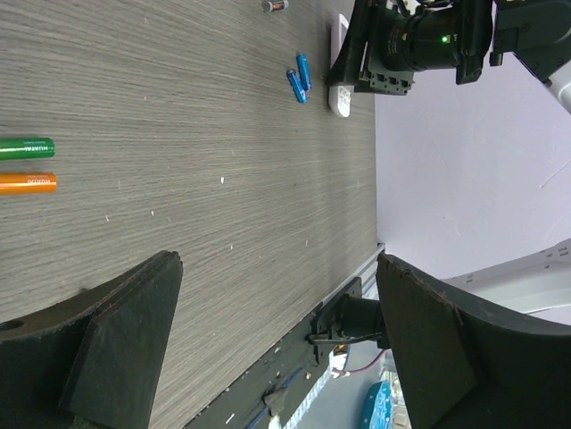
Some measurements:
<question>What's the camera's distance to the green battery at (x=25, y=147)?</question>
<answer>Approx. 0.166 meters</answer>
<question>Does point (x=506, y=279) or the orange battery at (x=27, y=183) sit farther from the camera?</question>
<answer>Point (x=506, y=279)</answer>
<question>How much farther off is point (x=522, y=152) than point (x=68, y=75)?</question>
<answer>Approx. 0.461 meters</answer>
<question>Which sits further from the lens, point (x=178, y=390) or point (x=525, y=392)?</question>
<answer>Point (x=178, y=390)</answer>
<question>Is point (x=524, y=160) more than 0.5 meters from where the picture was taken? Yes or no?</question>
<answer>Yes</answer>
